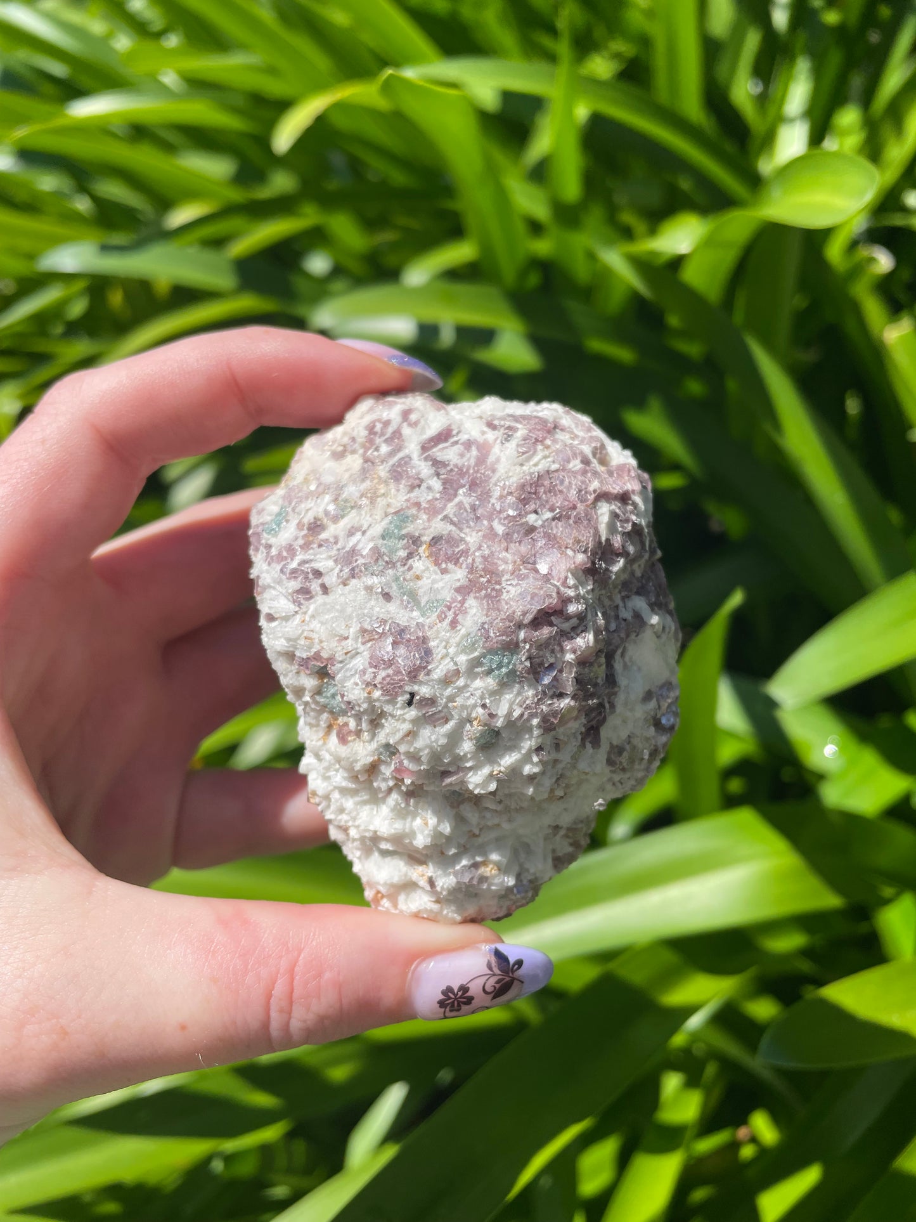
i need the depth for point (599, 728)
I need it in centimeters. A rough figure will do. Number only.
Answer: 17
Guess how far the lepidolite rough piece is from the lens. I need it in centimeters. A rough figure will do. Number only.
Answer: 16
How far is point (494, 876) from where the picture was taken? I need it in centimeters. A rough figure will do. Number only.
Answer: 17
